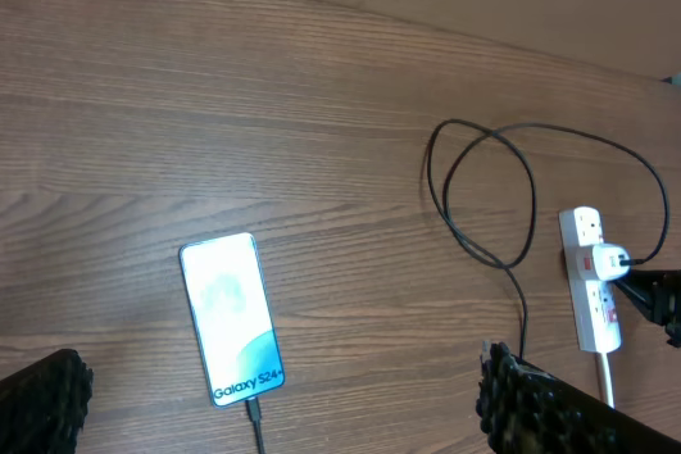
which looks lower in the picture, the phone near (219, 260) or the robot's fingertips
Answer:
the robot's fingertips
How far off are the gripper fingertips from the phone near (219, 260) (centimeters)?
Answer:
about 32.4 cm
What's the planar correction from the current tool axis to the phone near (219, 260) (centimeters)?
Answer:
6.8 cm left / 14.2 cm down
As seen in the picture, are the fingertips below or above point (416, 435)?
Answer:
above
